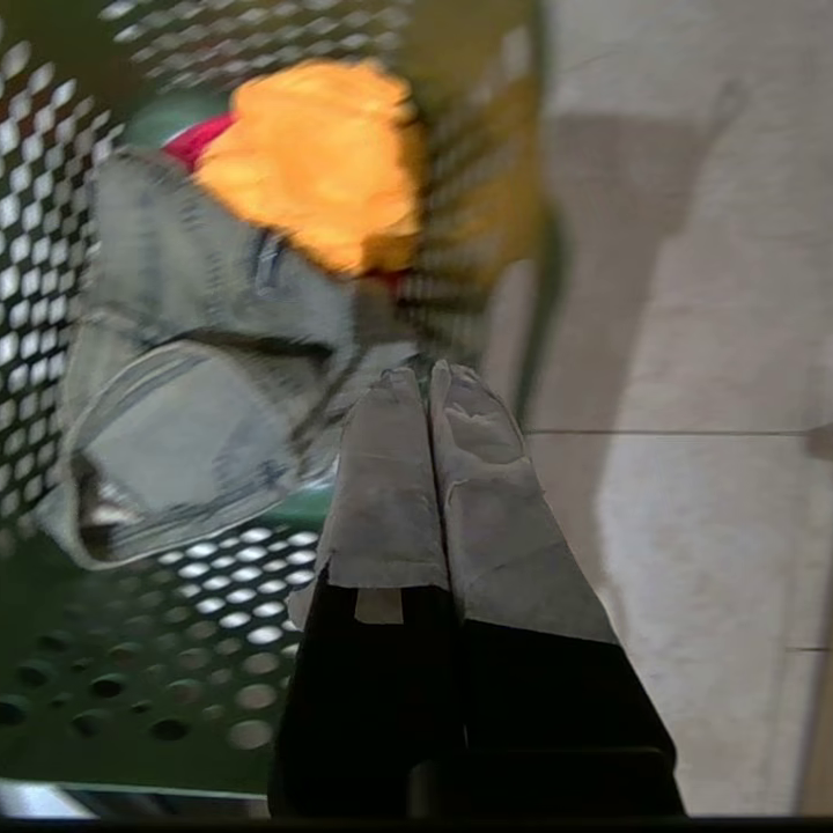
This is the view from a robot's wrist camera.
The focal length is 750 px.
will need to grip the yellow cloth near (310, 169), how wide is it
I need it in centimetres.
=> 13.1 centimetres
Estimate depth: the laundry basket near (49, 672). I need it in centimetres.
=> 38.5 centimetres
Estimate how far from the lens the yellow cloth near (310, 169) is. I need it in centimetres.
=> 44.3 centimetres
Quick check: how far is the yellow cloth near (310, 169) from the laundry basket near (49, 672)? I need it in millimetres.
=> 315 millimetres
